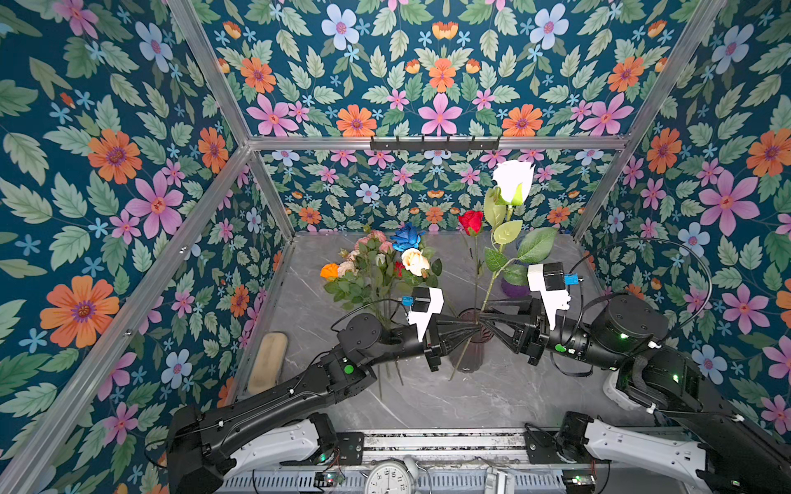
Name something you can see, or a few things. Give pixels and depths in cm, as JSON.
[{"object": "blue artificial flower", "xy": [408, 237], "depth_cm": 61.1}, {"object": "orange yellow artificial rose", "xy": [330, 271], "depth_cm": 105.0}, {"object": "black hook rail", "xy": [467, 144], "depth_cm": 93.8}, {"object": "aluminium front mounting rail", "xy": [435, 440], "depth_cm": 77.2}]
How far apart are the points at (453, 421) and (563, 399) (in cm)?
31.3
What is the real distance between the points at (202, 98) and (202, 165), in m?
0.174
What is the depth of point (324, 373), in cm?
50.0
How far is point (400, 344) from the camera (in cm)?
51.6
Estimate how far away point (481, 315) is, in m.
0.473
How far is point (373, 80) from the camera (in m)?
0.813
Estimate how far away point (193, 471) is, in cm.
37.8
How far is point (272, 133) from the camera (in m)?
0.931
